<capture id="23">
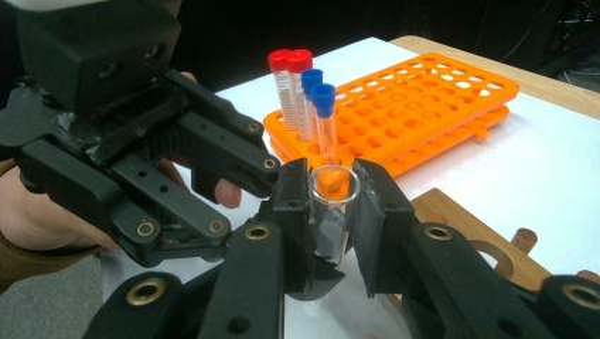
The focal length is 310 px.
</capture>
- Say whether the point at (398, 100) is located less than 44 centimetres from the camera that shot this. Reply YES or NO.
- YES
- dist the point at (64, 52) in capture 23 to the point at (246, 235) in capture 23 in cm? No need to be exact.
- 8 centimetres
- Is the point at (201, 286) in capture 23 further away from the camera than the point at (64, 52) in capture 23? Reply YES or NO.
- NO
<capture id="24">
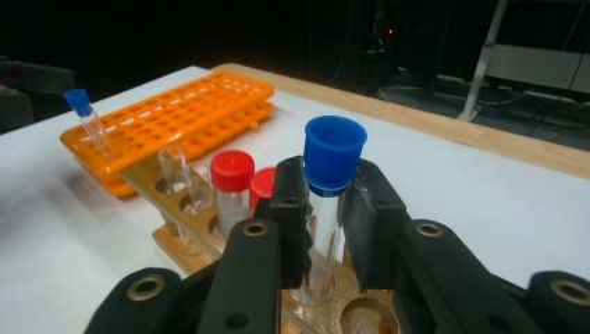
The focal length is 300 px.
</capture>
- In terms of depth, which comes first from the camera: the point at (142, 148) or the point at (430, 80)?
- The point at (142, 148)
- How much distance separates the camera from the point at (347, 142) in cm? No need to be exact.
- 7 centimetres
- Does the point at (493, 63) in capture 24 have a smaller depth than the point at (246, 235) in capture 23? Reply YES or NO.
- NO
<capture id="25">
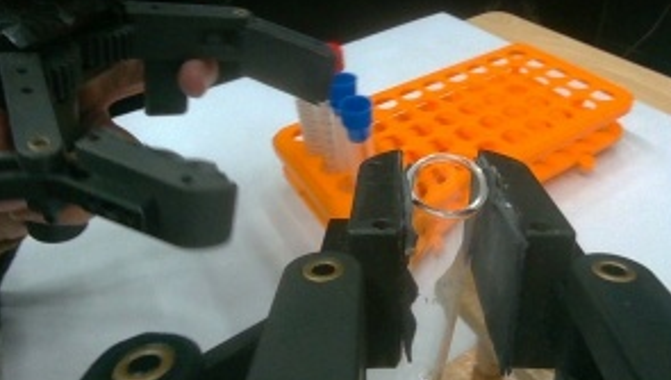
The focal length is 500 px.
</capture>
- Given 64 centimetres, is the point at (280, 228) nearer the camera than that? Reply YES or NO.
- YES
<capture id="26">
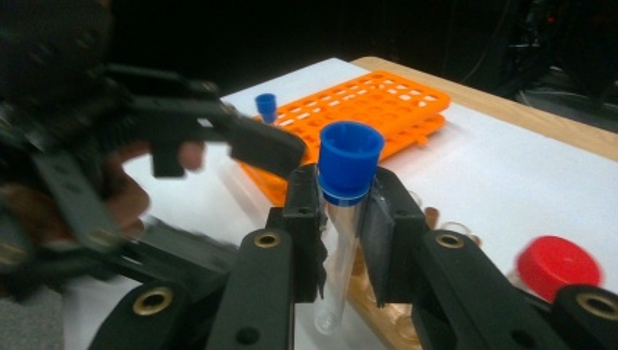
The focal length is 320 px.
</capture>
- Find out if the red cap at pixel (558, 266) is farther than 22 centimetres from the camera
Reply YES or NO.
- NO
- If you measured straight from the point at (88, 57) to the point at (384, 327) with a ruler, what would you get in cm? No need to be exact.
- 22 centimetres
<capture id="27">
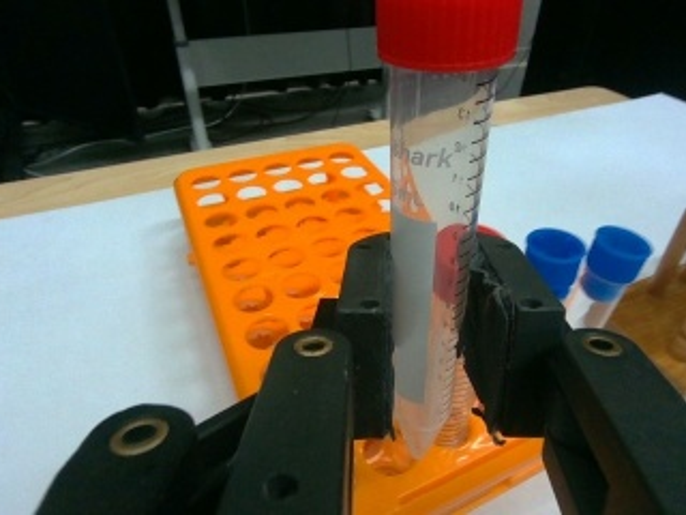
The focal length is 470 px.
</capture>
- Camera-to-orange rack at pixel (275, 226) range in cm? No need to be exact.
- 26 centimetres
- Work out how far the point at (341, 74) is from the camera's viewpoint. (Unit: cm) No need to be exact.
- 224 centimetres
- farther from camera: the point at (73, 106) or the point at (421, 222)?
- The point at (73, 106)
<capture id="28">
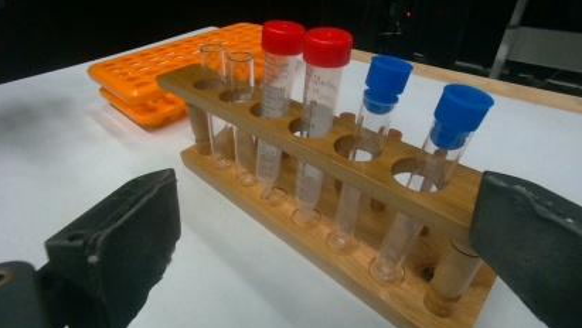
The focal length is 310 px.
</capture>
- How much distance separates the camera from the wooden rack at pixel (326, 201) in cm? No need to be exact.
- 21 centimetres
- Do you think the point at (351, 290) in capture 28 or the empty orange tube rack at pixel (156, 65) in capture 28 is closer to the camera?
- The point at (351, 290) in capture 28
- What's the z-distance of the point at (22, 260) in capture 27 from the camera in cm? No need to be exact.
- 31 centimetres
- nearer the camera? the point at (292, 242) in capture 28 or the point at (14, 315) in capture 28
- The point at (14, 315) in capture 28
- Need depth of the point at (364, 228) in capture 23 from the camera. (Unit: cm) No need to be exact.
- 8 centimetres
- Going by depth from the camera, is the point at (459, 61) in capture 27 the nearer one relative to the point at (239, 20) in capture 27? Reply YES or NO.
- YES
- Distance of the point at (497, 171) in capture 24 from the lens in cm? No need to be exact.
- 32 centimetres
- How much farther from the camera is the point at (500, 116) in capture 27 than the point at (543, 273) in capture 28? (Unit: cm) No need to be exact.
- 48 centimetres
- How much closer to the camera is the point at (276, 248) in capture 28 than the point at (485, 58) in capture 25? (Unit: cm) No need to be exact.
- 20 centimetres
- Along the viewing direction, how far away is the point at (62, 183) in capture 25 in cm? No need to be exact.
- 13 centimetres
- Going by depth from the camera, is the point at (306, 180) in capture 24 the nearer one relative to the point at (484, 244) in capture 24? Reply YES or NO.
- YES
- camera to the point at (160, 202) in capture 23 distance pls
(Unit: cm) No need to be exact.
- 11 centimetres
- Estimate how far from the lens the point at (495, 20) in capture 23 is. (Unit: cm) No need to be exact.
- 128 centimetres
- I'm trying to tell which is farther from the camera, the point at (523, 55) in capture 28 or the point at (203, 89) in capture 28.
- The point at (523, 55) in capture 28
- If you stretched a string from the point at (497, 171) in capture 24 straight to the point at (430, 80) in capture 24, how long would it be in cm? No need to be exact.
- 144 centimetres
